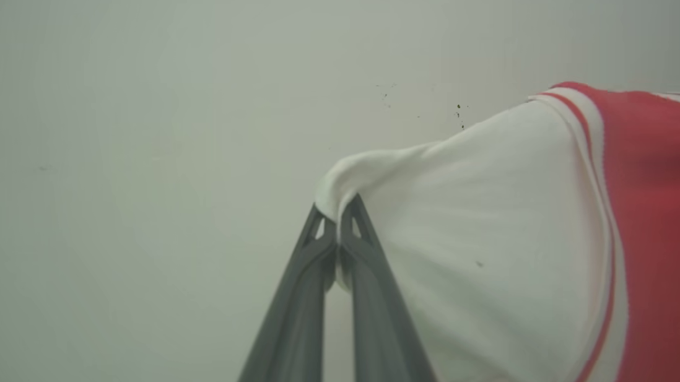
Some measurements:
Find the depth of the spot at pixel <440, 0>.
A. 24.7 centimetres
B. 37.3 centimetres
Answer: B. 37.3 centimetres
For this image, is the plain pale wall @ <139, 118> less than 73 centimetres away from the camera?
A. Yes
B. No
Answer: A. Yes
Please tell me the depth of the spot at pixel <113, 52> as seen from the camera.
A. 7.1 centimetres
B. 38.1 centimetres
C. 21.8 centimetres
D. 12.4 centimetres
Answer: B. 38.1 centimetres
Straight-line distance, the plain pale wall @ <139, 118> to the spot at pixel <422, 121>?
A. 11.3 centimetres
B. 6.3 centimetres
C. 20.0 centimetres
D. 35.6 centimetres
Answer: D. 35.6 centimetres
For this image, determine the depth of the spot at pixel <495, 34>.
A. 36.1 centimetres
B. 62.5 centimetres
Answer: A. 36.1 centimetres
